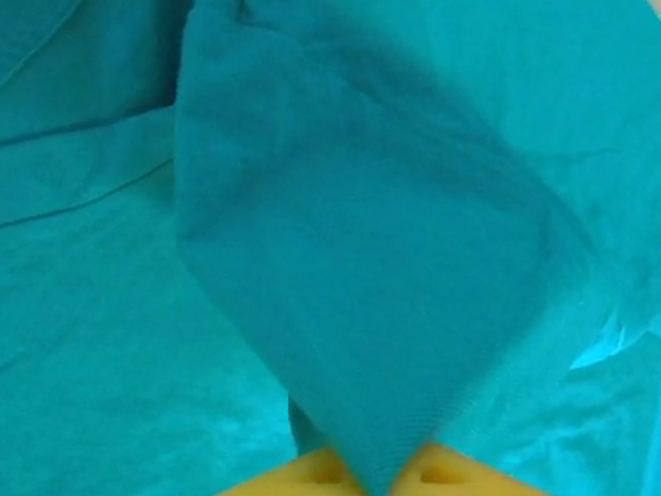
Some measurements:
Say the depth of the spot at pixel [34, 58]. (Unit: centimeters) around 13 centimeters
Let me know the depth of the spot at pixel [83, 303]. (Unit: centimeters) around 16 centimeters
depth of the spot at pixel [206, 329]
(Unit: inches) around 7 inches
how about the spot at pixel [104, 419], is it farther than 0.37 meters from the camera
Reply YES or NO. NO
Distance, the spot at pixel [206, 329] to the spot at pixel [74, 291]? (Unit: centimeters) around 4 centimeters
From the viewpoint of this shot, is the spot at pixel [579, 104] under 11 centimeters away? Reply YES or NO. NO
